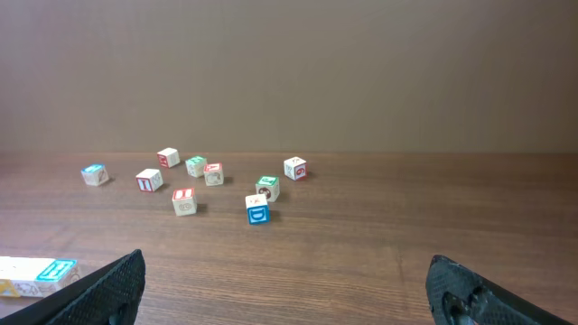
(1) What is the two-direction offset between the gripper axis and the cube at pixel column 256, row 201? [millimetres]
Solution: Left 45 mm; down 154 mm
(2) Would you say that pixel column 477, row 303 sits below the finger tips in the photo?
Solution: Yes
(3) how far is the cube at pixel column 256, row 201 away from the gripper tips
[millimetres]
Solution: Roughly 327 mm
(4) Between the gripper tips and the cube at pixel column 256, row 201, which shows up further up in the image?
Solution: The cube at pixel column 256, row 201
